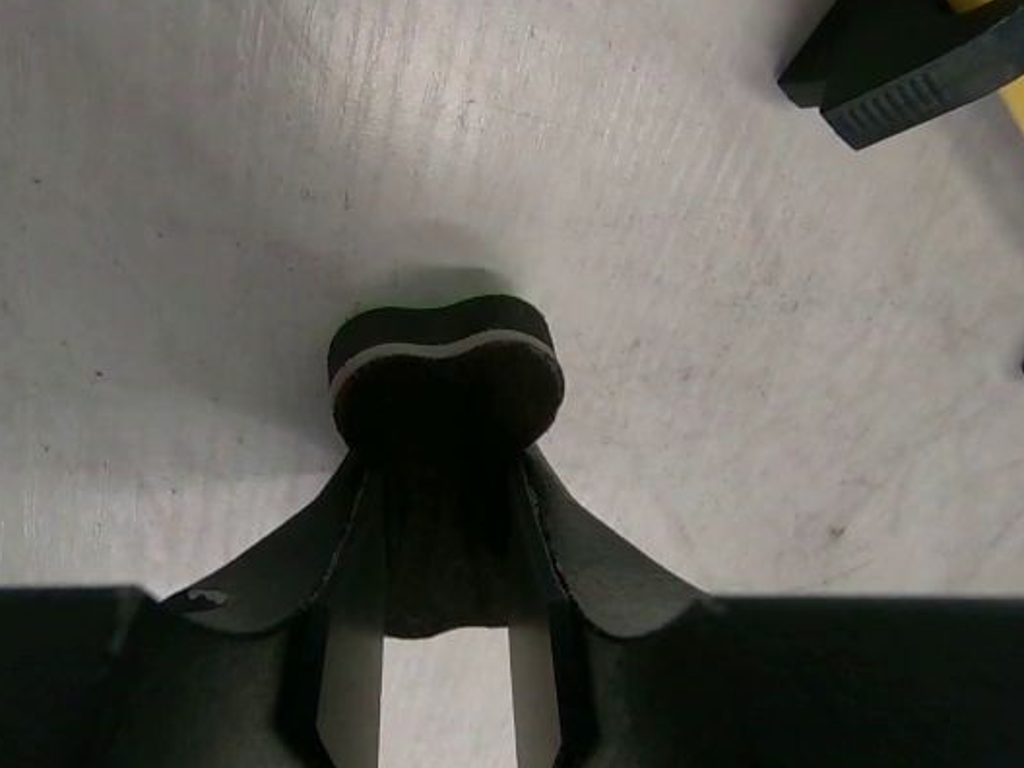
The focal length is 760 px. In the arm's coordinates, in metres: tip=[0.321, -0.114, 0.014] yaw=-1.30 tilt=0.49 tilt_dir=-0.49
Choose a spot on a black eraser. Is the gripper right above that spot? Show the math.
Black eraser: pixel (445, 371)
Going straight down, the gripper lands at: (449, 450)
Gap right in the image ≈ -0.006 m
Gap up in the image ≈ 0.028 m
Image right, in the arm's axes = (cos(yaw), sin(yaw)) = (cos(-1.30), sin(-1.30)) = (0.267, -0.964)
Image up, in the arm's axes = (-sin(yaw), cos(yaw)) = (0.964, 0.267)
Move = gap right × image right + gap up × image up = -0.006 × (0.267, -0.964) + 0.028 × (0.964, 0.267) = (0.025, 0.013) m
New position = tip + move = (0.321, -0.114) + (0.025, 0.013) = (0.346, -0.101) m
Distance to move = √(0.025² + 0.013²) = 0.028 m
Lined up (within 0.02 m)? 0.028 ≥ 0.02, so no
